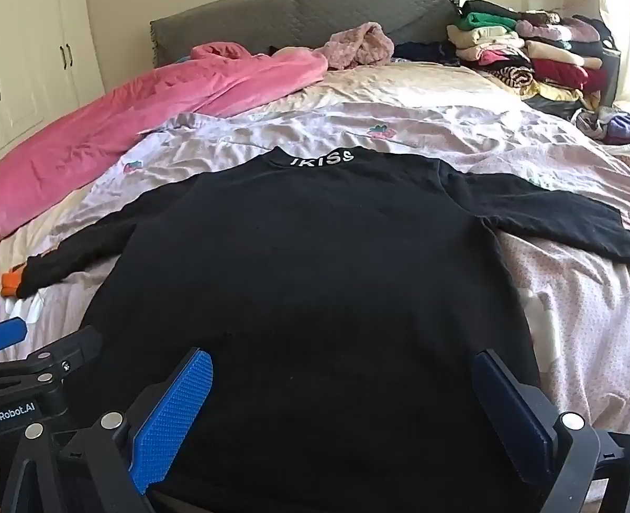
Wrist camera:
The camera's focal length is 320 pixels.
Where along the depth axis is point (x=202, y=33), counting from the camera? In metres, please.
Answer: 1.75 metres.
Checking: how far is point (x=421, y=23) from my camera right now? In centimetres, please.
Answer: 157 centimetres.
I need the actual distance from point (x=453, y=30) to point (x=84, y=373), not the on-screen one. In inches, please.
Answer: 89 inches.
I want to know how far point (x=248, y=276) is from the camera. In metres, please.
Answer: 0.29 metres.
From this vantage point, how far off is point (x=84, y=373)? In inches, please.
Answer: 9 inches.
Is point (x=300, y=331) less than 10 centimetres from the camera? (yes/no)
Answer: No.
